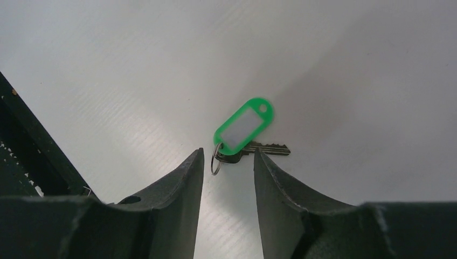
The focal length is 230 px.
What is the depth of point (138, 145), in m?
0.18
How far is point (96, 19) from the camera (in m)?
0.19
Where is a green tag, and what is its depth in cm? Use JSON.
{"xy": [251, 118], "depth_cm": 16.5}
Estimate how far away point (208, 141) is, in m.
0.17
